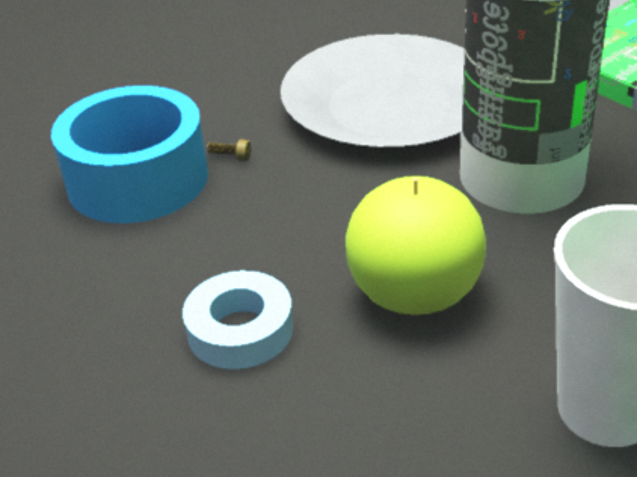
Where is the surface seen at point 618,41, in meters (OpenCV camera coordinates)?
(0.246, -0.162, 0.778)

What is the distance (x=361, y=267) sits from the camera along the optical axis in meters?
0.543

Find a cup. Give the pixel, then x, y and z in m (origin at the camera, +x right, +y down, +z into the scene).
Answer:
(624, 340), at (0.138, 0.046, 0.430)

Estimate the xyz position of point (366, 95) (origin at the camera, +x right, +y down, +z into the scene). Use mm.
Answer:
(38, -113, 763)

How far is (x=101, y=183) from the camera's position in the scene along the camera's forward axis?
64.1 cm

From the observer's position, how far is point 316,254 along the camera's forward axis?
2.045 ft

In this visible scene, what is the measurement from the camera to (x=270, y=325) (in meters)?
0.549

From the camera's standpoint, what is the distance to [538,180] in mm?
625

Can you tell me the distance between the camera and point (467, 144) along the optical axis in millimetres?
644

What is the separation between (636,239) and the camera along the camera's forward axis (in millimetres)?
476

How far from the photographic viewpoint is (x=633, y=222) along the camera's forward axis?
0.472m
